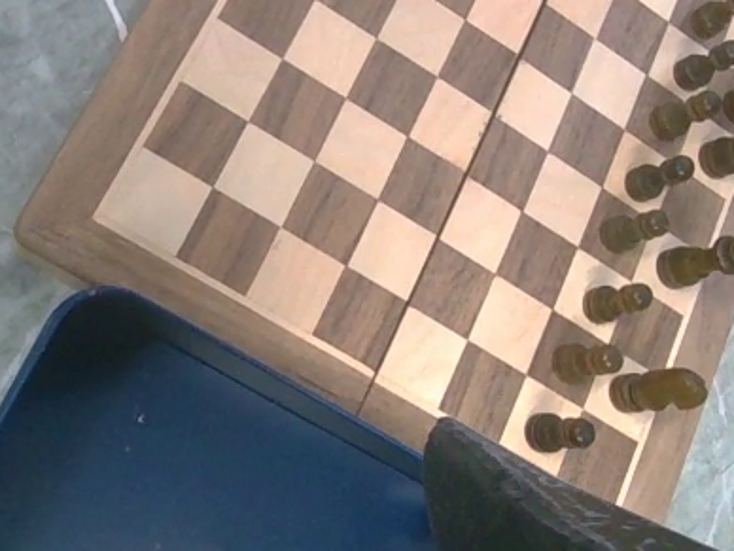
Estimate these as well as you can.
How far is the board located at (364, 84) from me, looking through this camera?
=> Approximately 34.0cm.
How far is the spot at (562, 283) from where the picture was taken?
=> Approximately 36.2cm.
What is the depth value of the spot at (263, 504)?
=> Approximately 31.2cm.
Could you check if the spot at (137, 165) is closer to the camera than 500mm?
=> Yes.
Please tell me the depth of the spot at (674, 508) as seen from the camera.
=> Approximately 39.6cm.
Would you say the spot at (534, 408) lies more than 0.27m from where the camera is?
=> Yes.
